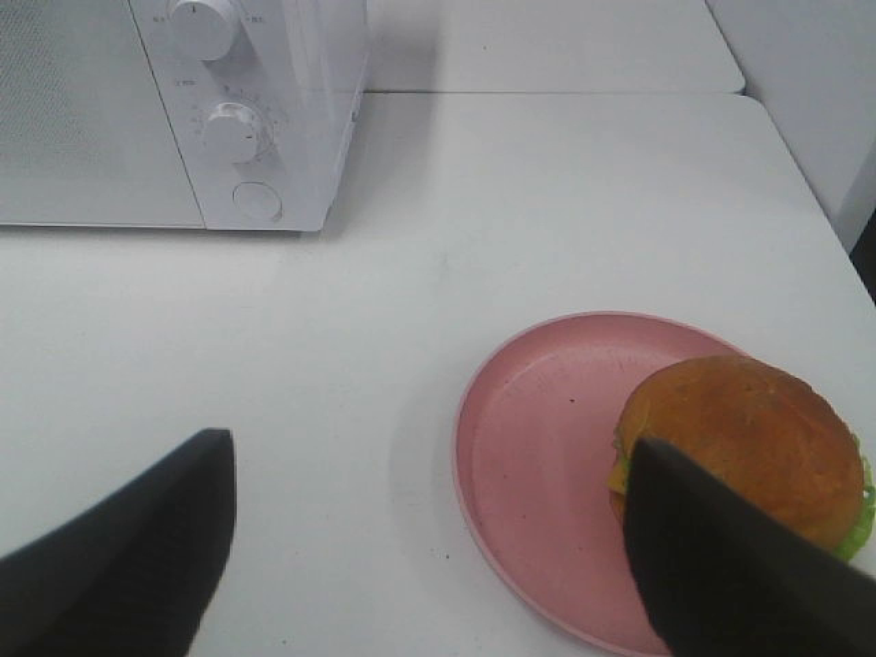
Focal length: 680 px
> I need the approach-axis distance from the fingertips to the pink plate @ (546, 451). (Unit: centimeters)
24.3 cm
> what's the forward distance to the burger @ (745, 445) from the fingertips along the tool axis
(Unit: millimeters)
148 mm
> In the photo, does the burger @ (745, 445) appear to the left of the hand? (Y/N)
N
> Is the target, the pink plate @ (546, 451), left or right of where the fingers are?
Right
